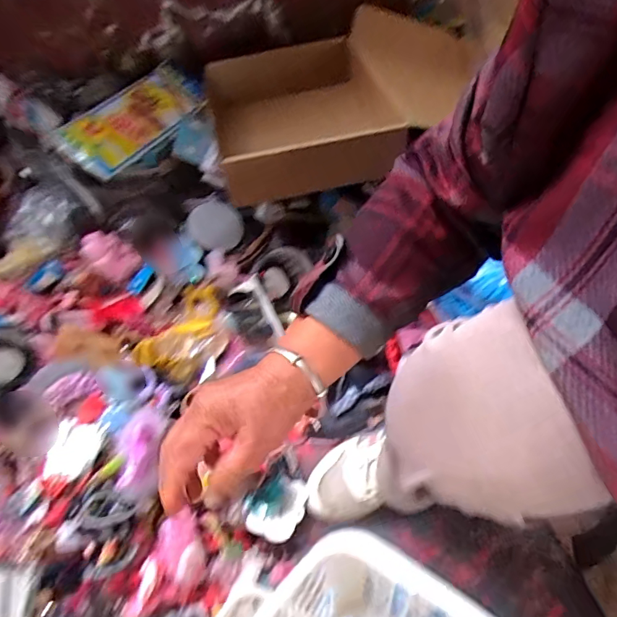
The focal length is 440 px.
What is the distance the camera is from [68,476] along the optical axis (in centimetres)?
52.7

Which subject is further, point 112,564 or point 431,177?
point 112,564

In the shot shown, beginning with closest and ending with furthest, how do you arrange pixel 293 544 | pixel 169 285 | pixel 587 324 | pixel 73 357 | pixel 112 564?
pixel 587 324 → pixel 112 564 → pixel 293 544 → pixel 73 357 → pixel 169 285

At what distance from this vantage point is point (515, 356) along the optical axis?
220mm

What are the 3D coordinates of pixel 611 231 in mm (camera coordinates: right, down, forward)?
(129, -33, 187)

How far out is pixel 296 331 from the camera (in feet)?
1.084

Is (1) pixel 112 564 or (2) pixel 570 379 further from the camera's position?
(1) pixel 112 564

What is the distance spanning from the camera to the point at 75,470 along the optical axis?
1.741 ft

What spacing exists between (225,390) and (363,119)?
82.4cm

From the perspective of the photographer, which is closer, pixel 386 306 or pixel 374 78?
pixel 386 306

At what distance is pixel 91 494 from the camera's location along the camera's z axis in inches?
20.71

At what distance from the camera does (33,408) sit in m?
0.583

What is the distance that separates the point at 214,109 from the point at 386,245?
668 mm

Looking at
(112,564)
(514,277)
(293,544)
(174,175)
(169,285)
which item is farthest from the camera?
(174,175)

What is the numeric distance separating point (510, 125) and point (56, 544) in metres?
0.593

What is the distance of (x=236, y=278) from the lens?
28.07 inches

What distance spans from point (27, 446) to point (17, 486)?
4.9 centimetres

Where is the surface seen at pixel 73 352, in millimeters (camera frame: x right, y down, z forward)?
(-349, 66, 647)

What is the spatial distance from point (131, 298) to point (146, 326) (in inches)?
2.41

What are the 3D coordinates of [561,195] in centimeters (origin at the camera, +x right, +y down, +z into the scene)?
(11.7, -5.3, 20.2)

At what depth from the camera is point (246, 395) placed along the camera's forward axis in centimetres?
29.4

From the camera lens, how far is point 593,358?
196 millimetres

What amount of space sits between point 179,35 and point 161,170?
43.6cm
